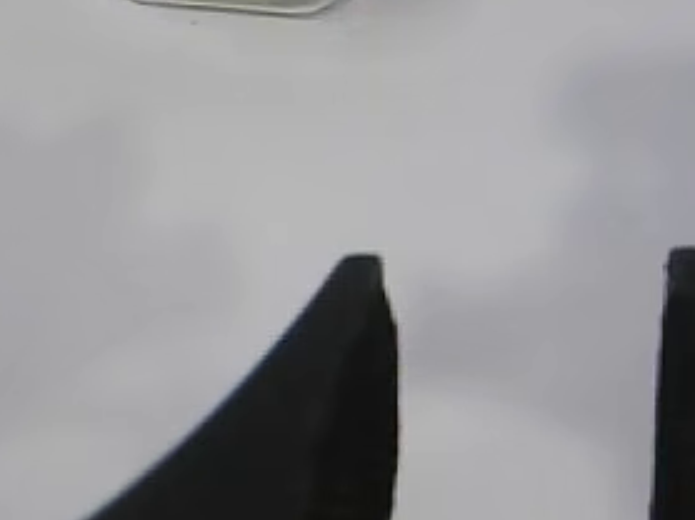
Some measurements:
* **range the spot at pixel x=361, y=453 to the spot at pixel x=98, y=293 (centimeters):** 30.3
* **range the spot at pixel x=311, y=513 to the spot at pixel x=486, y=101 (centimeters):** 34.3
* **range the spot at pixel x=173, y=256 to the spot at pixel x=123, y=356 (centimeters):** 3.4
